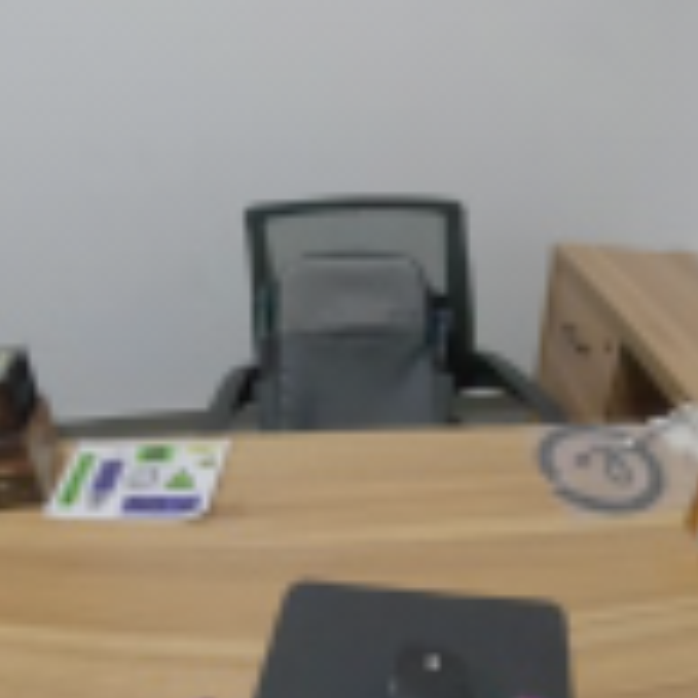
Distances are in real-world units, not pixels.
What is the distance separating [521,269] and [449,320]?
76.8 centimetres

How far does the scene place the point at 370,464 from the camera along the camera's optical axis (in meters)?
0.710

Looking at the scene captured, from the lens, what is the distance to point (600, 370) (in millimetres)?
1201

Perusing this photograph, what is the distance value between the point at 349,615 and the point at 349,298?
0.672m

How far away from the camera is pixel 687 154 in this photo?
1.592 metres

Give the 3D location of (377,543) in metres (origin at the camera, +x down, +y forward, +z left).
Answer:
(0.189, 0.598, -0.028)

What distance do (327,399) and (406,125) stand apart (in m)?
0.925

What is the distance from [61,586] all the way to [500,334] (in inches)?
62.98

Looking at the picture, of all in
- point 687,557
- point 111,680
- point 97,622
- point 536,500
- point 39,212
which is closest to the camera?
point 111,680

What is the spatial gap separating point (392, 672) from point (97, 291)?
163.8 cm

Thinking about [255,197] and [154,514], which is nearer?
[154,514]

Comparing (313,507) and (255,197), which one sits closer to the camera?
(313,507)

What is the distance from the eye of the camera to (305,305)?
1.097m

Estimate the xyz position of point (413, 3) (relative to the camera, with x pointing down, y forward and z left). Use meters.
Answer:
(-0.940, 1.492, -0.159)

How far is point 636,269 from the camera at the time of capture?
4.429ft

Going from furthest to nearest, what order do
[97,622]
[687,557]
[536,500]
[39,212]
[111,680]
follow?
[39,212] > [536,500] > [687,557] > [97,622] > [111,680]

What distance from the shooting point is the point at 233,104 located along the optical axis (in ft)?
5.253

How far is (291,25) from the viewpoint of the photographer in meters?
1.508

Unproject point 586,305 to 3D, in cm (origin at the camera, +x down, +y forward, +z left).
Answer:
(-10.7, 127.5, -49.8)

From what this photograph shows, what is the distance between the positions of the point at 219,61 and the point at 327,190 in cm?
47.9

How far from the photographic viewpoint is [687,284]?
1294 mm

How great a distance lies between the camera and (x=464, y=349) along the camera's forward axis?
1214 millimetres
